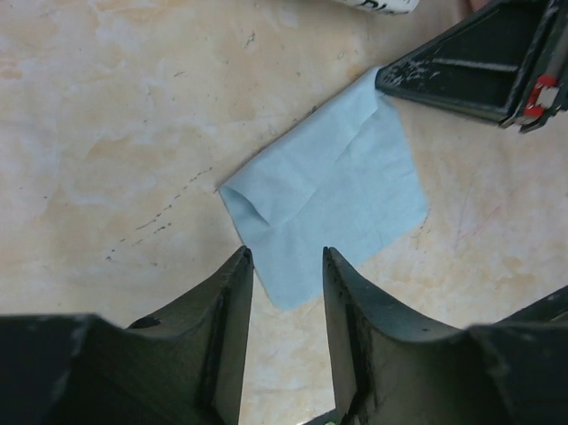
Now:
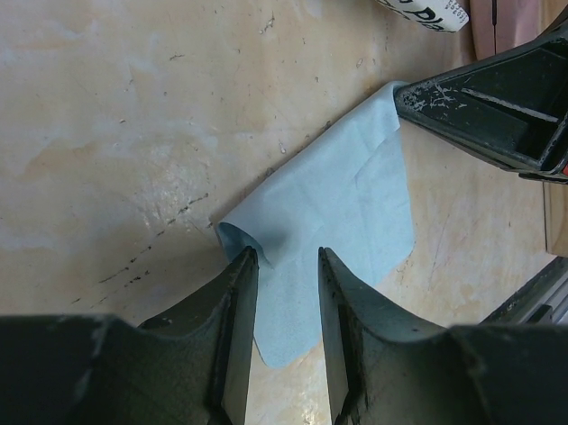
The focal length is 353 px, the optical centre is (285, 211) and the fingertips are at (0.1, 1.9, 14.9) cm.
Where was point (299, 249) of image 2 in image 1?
[295, 211]
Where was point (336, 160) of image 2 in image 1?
[322, 137]
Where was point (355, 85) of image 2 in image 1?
[339, 74]
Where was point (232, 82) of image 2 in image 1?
[223, 85]
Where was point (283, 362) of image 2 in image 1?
[292, 306]
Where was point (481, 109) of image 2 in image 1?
[453, 73]
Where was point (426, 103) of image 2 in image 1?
[403, 78]
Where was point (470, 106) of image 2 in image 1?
[442, 73]
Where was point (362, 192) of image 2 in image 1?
[357, 163]
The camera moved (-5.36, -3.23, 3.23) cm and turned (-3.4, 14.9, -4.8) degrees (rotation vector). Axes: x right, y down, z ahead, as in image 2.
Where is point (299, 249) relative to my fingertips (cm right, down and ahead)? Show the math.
Same point in image 1: (295, 211)
Lens distortion: small
Without the rotation = (295, 211) rotated by (3.4, -14.9, 4.8) degrees = (203, 187)
Parallax in x = 203 - 299 = -96 px
Pixels from centre = 203 - 285 = -82 px
Depth = (focal length * move right - pixels from centre * move ahead) / parallax = (353 * (-5.36) - (-82) * 3.23) / (-96) = (-1892.08 - (-264.86)) / (-96) = -1627.22 / (-96) = 17.0 cm
Right of the camera = (x - centre x) * depth / focal length = (299 - 285) * 17.0 / 353 = 0.7 cm
Down from the camera = (y - centre y) * depth / focal length = (249 - 211) * 17.0 / 353 = 1.8 cm
From the fingertips = (right, down, depth) - fingertips = (0.7, 1.8, 17.0) - (0.1, 1.9, 14.9) = (0.6, -0.1, 2.1) cm
Between the fingers? maybe
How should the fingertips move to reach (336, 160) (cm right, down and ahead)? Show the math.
Same point in image 1: (322, 137)
Lens distortion: small
Without the rotation = (322, 137) rotated by (3.4, -14.9, 4.8) degrees = (237, 114)
Parallax in x = 237 - 336 = -99 px
Pixels from centre = 237 - 285 = -48 px
Depth = (focal length * move right - pixels from centre * move ahead) / parallax = (353 * (-5.36) - (-48) * 3.23) / (-99) = (-1892.08 - (-155.04)) / (-99) = -1737.04 / (-99) = 17.5 cm
Right of the camera = (x - centre x) * depth / focal length = (336 - 285) * 17.5 / 353 = 2.5 cm
Down from the camera = (y - centre y) * depth / focal length = (160 - 211) * 17.5 / 353 = -2.5 cm
From the fingertips = (right, down, depth) - fingertips = (2.5, -2.5, 17.5) - (0.1, 1.9, 14.9) = (2.4, -4.4, 2.6) cm
Between the fingers? no
